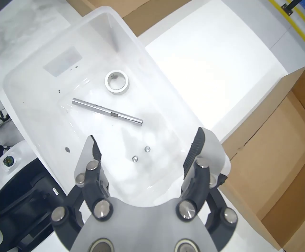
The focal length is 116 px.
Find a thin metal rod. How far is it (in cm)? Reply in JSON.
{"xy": [107, 111], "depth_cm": 24.2}
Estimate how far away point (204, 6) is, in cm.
28.2
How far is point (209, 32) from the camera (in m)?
0.28
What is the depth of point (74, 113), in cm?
24.1
